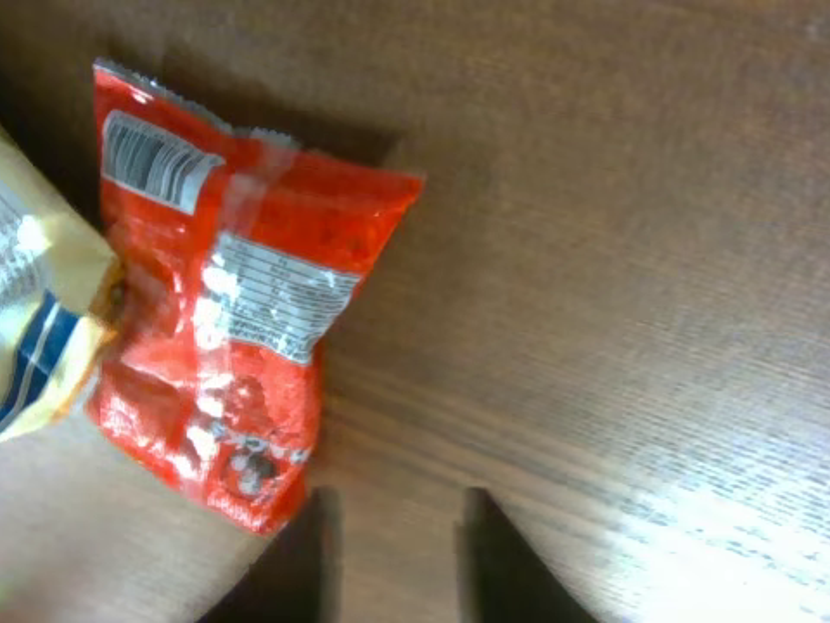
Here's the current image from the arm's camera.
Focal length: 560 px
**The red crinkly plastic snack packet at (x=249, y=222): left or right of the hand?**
To line up with the red crinkly plastic snack packet, the gripper must shift left.

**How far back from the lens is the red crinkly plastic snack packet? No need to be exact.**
From the viewpoint of this photo, the red crinkly plastic snack packet is 155 millimeters away.

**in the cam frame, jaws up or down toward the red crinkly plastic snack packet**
To face the red crinkly plastic snack packet head-on, the arm should shift in its camera frame up.

